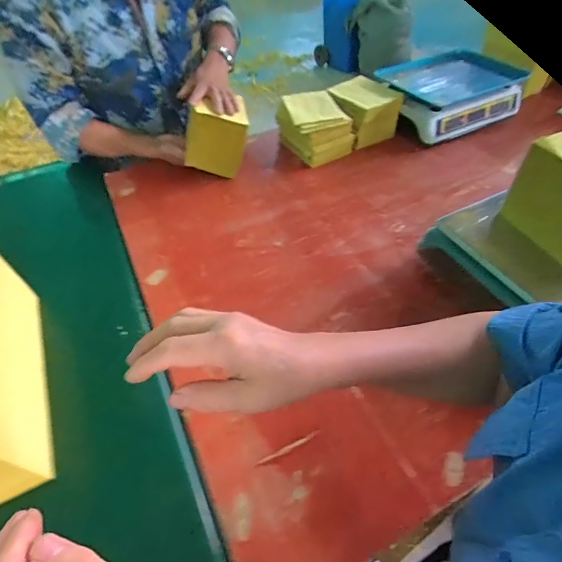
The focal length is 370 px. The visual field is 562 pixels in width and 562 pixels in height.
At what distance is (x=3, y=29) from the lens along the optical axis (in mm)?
668

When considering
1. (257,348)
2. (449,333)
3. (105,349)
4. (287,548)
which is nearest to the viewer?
(257,348)

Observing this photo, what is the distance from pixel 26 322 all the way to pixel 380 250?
23.43 inches

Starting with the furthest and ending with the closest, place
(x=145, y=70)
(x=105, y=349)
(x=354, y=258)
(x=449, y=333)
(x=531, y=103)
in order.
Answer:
(x=531, y=103) > (x=145, y=70) > (x=354, y=258) > (x=105, y=349) > (x=449, y=333)

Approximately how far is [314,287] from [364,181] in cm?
34.3

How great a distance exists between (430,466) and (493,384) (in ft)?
0.508

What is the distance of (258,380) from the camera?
27.2 centimetres

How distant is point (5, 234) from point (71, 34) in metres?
0.424

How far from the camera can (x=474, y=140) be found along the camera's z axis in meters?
0.987

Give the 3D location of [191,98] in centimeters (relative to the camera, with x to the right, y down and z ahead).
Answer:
(-19.0, -38.7, 78.7)

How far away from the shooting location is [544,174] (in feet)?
1.926

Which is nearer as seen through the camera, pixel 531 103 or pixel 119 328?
pixel 119 328

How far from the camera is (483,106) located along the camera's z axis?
960mm

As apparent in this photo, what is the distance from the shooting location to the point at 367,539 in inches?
16.28

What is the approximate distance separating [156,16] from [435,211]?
0.708 m

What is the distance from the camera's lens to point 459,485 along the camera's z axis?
0.444 metres

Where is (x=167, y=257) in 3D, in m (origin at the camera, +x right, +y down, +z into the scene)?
(-0.215, -0.045, 0.704)

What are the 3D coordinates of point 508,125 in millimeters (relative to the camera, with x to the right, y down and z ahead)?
(615, -420, 1006)

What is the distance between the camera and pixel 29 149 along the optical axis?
2332 millimetres

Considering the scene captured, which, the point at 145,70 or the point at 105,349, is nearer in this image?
the point at 105,349

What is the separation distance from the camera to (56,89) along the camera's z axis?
0.754 metres

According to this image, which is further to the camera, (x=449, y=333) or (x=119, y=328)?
(x=119, y=328)

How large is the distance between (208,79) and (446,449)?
2.728 feet
